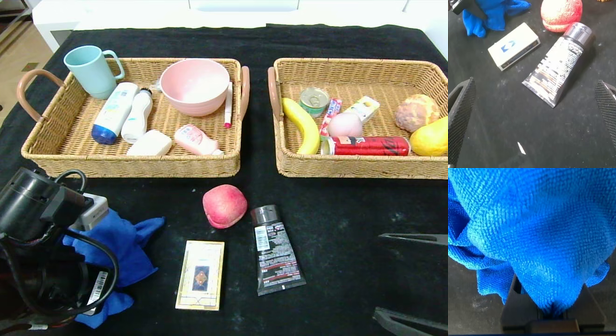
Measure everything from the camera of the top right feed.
Operator: Would the tube near (x=560, y=66) make it through a 0.037 metres-wide passage? Return a boolean.
Robot: False
Operator: How long is the tube near (x=560, y=66) at its longest point (m)? A rough figure will do.
Robot: Approximately 0.13 metres.
Operator: What does the box near (x=514, y=46) measure lengthwise (m)? A rough figure will do.
Robot: Approximately 0.10 metres.
Operator: When you look at this picture and think about how far things are from the camera, which would you say is nearer, the box near (x=514, y=46) or the tube near (x=560, y=66)?
Robot: The tube.
